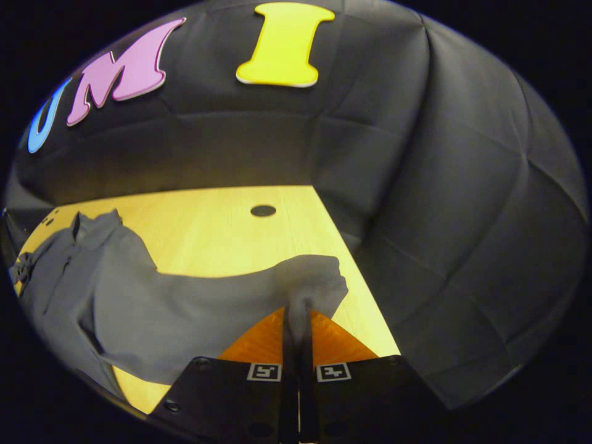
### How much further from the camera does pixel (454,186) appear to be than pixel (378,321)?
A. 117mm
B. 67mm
A

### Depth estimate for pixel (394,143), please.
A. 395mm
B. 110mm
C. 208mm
A

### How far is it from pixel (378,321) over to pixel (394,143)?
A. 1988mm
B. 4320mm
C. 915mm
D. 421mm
D

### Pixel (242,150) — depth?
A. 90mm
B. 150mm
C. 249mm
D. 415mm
D

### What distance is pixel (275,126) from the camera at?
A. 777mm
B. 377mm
B

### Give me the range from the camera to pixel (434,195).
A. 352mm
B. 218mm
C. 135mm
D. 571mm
A

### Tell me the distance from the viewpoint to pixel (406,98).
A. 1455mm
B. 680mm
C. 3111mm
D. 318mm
D

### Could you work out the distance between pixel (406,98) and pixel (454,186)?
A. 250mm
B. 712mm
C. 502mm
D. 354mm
A

